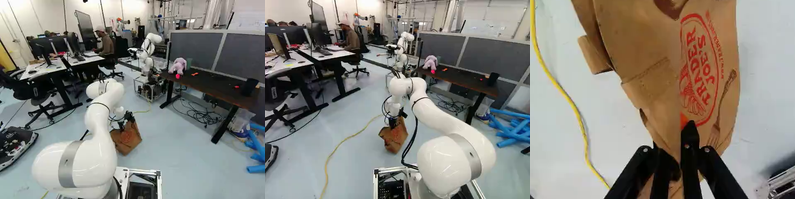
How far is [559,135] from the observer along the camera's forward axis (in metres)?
0.562

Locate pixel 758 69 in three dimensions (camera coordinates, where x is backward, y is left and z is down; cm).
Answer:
(-31.5, -24.9, -7.9)

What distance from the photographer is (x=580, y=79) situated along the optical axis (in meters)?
0.424

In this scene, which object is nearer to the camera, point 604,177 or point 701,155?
point 701,155

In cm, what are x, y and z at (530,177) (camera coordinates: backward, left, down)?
(-77.7, 71.9, 42.5)

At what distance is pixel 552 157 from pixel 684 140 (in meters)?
0.762

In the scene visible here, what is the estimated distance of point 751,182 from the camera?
51.2cm

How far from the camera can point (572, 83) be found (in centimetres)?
43.6

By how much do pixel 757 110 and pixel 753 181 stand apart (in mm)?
347

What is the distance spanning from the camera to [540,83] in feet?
1.499

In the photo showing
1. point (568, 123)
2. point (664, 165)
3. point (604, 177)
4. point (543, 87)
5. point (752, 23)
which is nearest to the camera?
point (664, 165)

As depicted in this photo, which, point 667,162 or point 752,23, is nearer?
point 667,162

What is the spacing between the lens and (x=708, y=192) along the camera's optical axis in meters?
0.583

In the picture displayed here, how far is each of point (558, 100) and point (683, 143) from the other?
510mm

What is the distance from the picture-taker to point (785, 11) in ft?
0.822

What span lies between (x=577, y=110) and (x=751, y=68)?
22.04 inches

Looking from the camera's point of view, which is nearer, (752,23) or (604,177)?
(752,23)

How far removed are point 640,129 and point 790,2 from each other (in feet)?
1.724

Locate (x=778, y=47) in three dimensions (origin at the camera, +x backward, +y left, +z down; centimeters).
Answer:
(-28.5, -28.0, -12.6)

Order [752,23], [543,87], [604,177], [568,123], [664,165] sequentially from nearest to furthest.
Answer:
1. [664,165]
2. [752,23]
3. [543,87]
4. [568,123]
5. [604,177]

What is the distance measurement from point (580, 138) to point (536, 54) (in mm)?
321

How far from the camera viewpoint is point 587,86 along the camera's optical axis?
43.1cm

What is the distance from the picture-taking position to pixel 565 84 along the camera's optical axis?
443 mm
